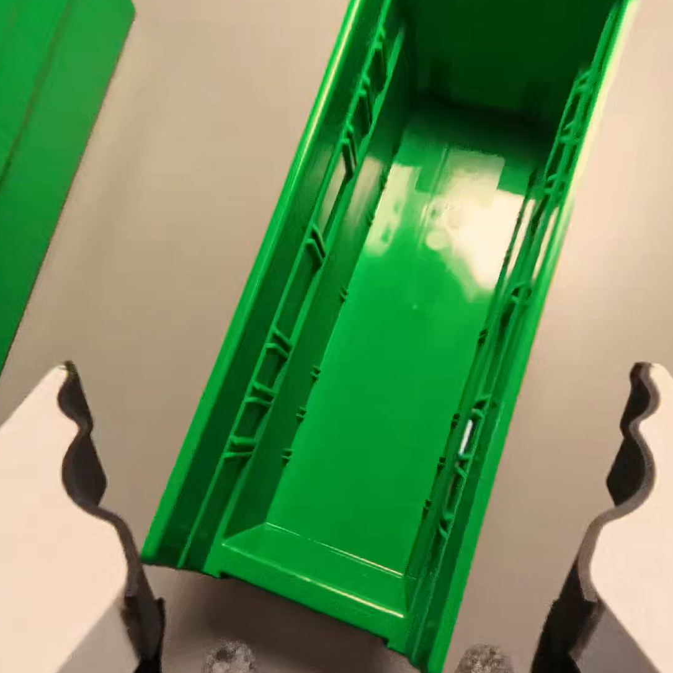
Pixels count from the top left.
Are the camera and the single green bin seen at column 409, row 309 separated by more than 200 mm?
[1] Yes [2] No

[1]

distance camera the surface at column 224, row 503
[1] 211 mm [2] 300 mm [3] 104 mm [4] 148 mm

[1]

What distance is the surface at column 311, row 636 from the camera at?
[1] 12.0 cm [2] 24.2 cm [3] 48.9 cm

[2]

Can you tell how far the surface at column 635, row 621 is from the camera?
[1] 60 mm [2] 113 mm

[1]

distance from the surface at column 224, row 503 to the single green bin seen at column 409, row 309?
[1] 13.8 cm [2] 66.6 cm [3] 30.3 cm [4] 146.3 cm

[1]

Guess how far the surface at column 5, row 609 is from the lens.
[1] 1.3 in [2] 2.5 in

[2]

